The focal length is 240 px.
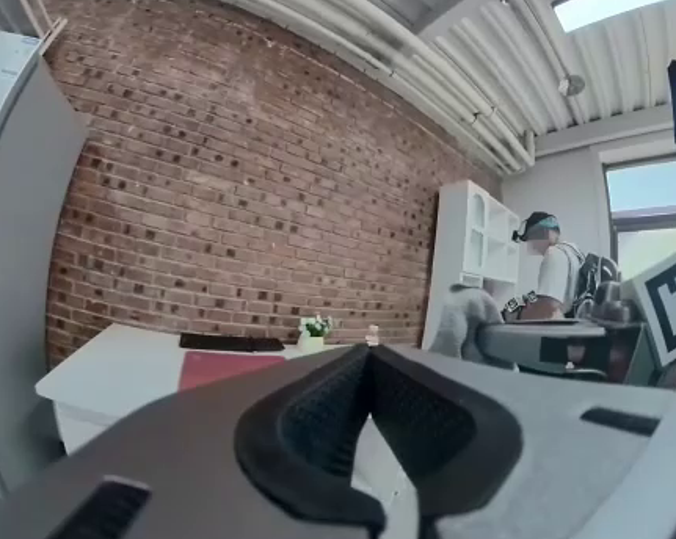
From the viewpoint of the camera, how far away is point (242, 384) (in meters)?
0.073

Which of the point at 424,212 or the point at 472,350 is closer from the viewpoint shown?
the point at 472,350

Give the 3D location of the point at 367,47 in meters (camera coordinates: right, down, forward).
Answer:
(0.155, -1.433, 1.123)

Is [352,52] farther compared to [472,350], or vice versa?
[352,52]

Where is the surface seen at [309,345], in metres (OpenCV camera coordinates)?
(-0.135, 0.360, 1.117)

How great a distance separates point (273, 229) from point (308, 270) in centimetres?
27.7

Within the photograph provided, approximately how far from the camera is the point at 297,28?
101.6 cm

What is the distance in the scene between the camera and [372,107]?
1361 millimetres

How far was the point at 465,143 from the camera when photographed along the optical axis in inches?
76.05

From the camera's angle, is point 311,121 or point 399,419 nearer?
point 399,419

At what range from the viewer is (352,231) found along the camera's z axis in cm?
136.6

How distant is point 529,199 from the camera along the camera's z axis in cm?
204.3

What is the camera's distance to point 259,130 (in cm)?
104.8

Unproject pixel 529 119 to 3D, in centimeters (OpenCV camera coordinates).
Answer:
(198.0, -151.6, 166.4)

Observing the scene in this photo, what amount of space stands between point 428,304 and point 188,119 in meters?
1.828

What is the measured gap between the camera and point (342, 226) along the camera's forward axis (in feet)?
4.377

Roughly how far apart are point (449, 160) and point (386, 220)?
977 mm

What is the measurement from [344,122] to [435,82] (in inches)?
30.06

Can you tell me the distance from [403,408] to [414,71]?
1.792 m

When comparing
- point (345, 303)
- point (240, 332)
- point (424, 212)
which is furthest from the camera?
point (424, 212)

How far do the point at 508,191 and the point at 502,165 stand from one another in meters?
0.378

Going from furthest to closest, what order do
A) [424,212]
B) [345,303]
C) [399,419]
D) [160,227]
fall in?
1. [424,212]
2. [345,303]
3. [160,227]
4. [399,419]

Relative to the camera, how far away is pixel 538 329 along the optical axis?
5.52 inches
